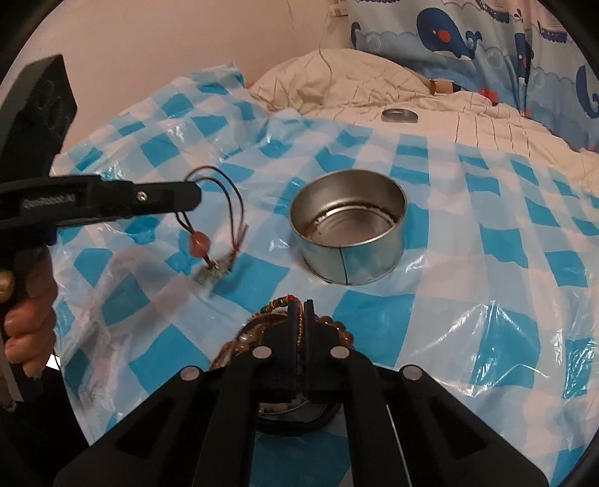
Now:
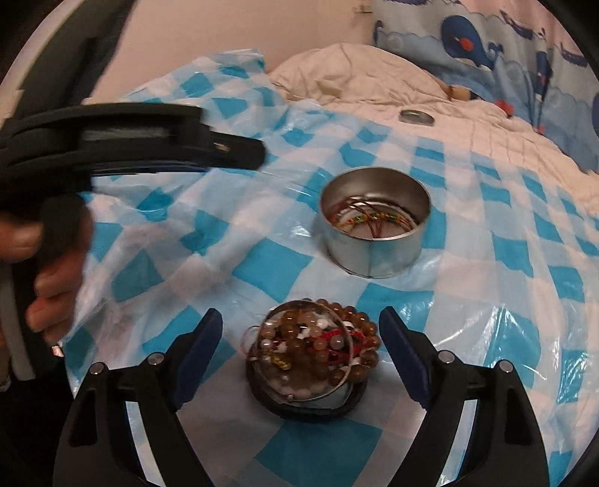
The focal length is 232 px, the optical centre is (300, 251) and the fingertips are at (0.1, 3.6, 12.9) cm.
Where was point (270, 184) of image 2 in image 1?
[246, 199]
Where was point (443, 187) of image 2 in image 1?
[426, 183]
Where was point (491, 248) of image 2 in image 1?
[479, 241]
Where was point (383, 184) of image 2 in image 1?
[358, 187]
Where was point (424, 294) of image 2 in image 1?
[405, 298]
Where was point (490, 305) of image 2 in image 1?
[478, 303]
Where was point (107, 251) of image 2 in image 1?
[99, 276]
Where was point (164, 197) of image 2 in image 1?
[151, 220]
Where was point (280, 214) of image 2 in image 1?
[258, 227]
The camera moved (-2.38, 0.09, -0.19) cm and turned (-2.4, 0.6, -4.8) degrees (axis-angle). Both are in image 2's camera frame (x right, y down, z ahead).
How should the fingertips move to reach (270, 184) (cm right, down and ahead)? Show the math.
Same point in image 1: (246, 199)
Lens distortion: small
With the camera's turn undone = (246, 199) rotated by (2.4, -0.6, 4.8) degrees = (248, 184)
Disparity in x = 248 - 270 = -22 px
Pixels from centre = 248 - 300 = -52 px
Depth = (focal length × move right - pixels from centre × move ahead) / disparity = (232 × (-2.38) - (-52) × (-0.19)) / (-22) = (-552.16 - 9.88) / (-22) = -562.04 / (-22) = 25.5 cm
Right of the camera ≈ -3.5 cm
Down from the camera ≈ -7.6 cm
From the fingertips = (right, down, depth) - fingertips = (-3.5, -7.6, 25.5) - (0.1, 3.6, 12.9) = (-3.6, -11.2, 12.6) cm
Would the fingertips close on that exact spot? no
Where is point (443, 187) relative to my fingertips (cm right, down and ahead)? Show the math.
Same point in image 1: (426, 183)
Lens distortion: too large to triangulate
Depth by eye ≈ 26.2 cm
Right of the camera ≈ 19.3 cm
Down from the camera ≈ -8.6 cm
From the fingertips = (right, down, depth) - fingertips = (19.3, -8.6, 26.2) - (0.1, 3.6, 12.9) = (19.2, -12.2, 13.3) cm
Would the fingertips close on that exact spot? no
